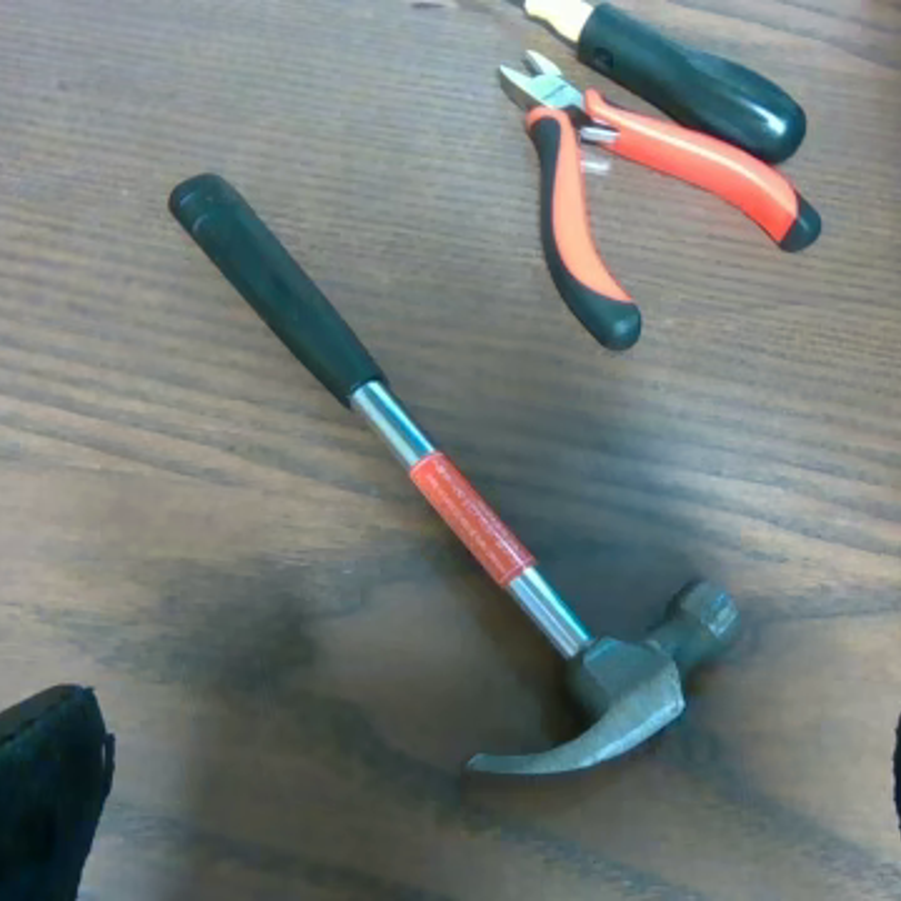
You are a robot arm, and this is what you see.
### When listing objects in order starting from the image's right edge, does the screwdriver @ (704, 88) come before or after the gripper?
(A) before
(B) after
A

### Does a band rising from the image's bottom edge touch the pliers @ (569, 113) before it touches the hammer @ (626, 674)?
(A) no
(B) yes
A

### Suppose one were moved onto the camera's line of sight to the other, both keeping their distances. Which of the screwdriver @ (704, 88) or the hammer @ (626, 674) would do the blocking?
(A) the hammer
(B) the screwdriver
A

